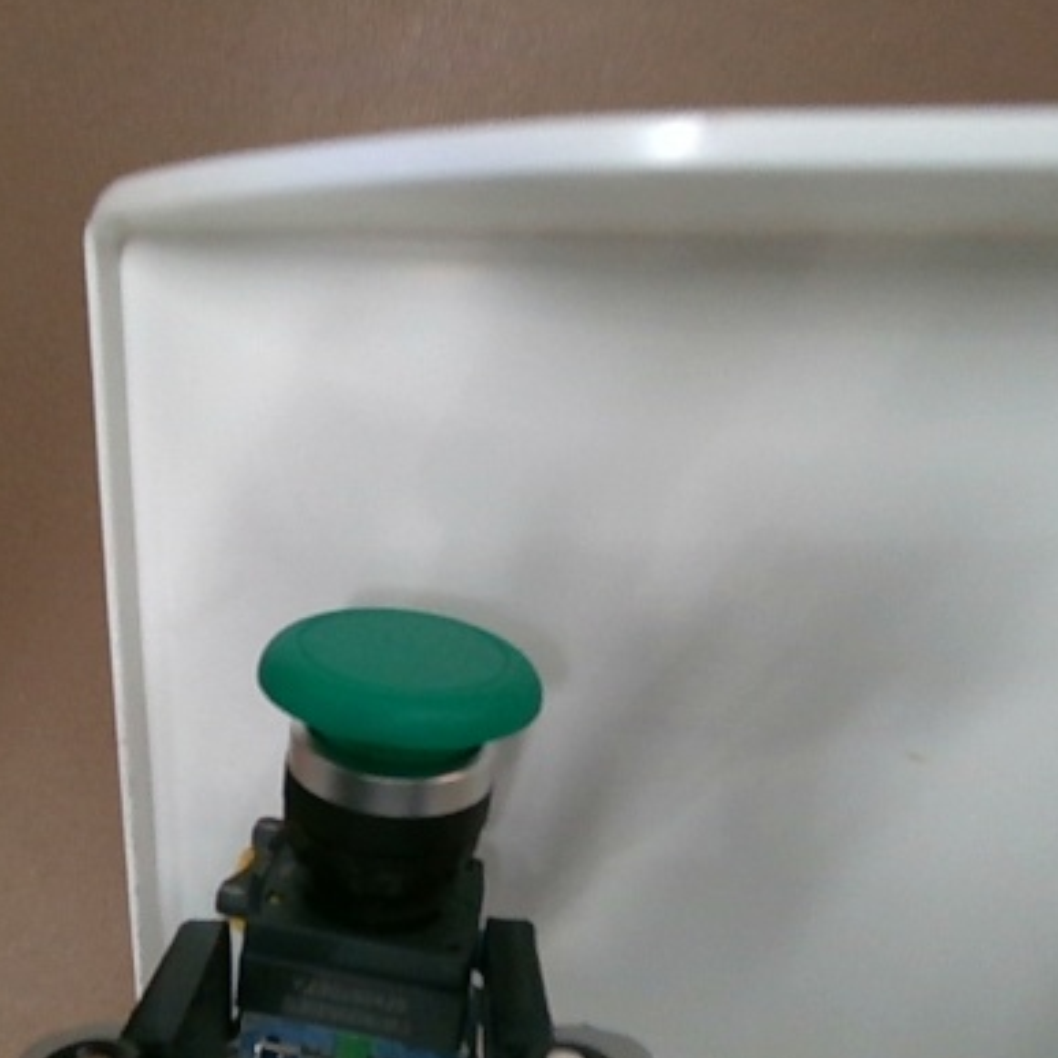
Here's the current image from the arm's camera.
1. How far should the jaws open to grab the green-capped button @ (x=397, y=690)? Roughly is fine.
4cm
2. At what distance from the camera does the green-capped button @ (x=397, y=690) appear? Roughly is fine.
14cm
